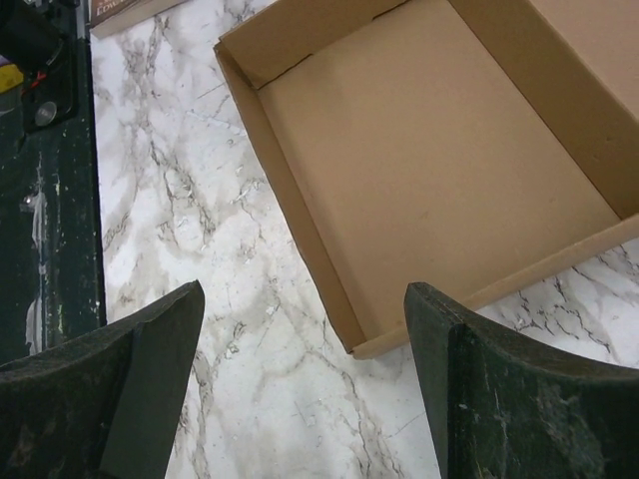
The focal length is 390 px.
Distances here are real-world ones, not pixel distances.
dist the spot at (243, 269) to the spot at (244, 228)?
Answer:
1.4 inches
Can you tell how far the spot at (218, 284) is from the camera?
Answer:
12.5 inches
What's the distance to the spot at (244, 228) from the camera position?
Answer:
12.7 inches
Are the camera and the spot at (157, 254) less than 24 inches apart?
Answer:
Yes
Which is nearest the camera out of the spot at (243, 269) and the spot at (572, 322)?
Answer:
The spot at (572, 322)
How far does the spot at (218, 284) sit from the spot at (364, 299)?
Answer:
4.7 inches
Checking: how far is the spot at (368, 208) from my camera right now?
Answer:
11.6 inches
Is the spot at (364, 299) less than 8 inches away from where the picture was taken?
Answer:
No
